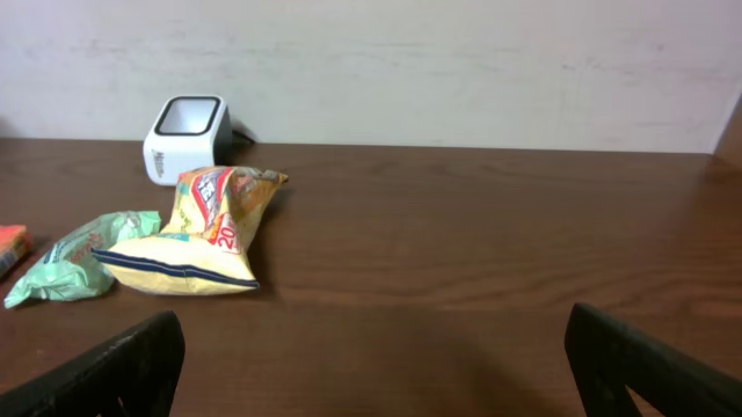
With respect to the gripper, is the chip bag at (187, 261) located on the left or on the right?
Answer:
Left.
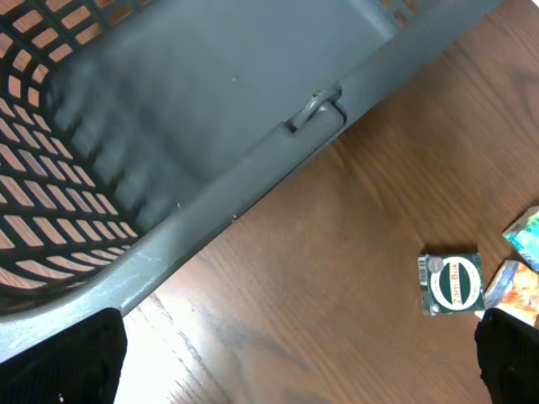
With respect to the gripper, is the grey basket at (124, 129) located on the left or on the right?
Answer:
Left.
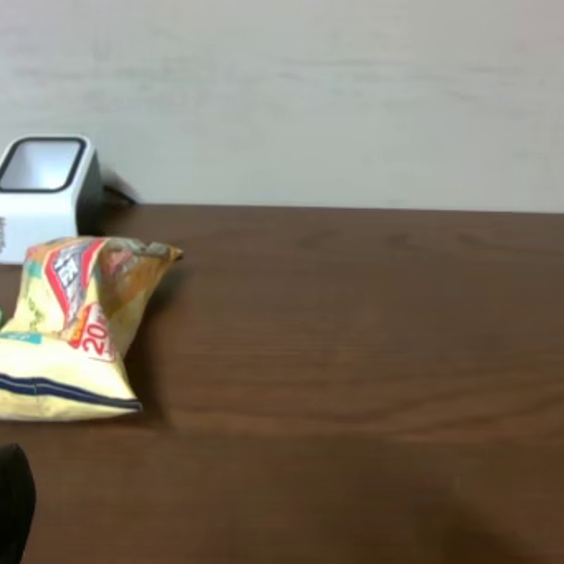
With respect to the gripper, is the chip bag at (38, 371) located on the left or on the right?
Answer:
Left.
